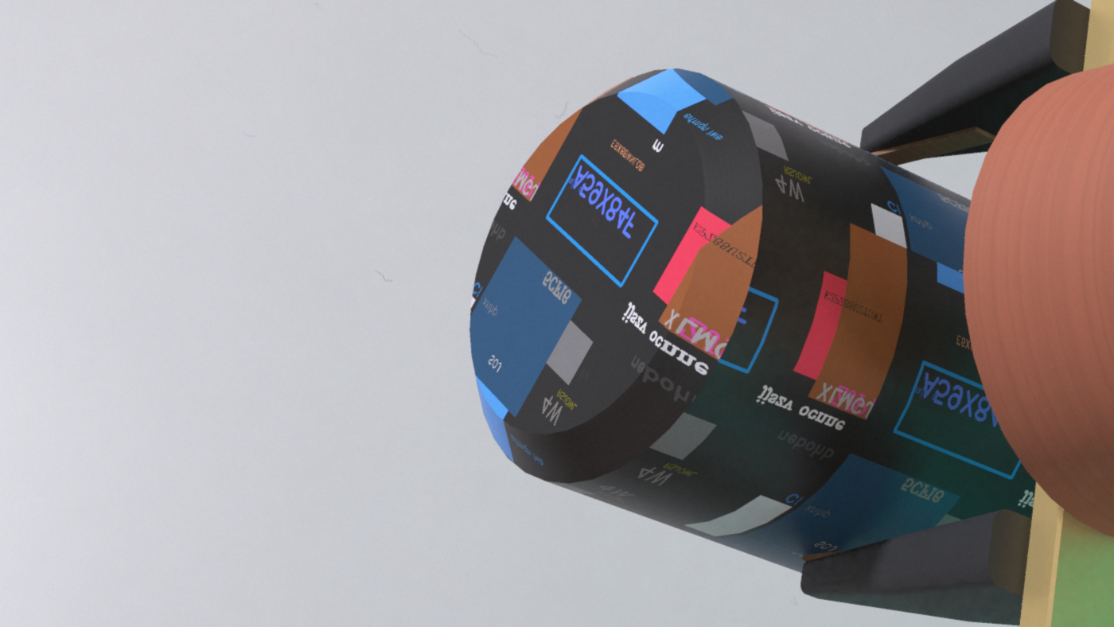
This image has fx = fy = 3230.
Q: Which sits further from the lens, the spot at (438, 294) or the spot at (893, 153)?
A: spot at (438, 294)
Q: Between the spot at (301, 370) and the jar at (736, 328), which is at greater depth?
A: spot at (301, 370)
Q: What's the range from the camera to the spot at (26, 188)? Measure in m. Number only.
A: 1.38
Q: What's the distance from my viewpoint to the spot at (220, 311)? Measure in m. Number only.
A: 1.36
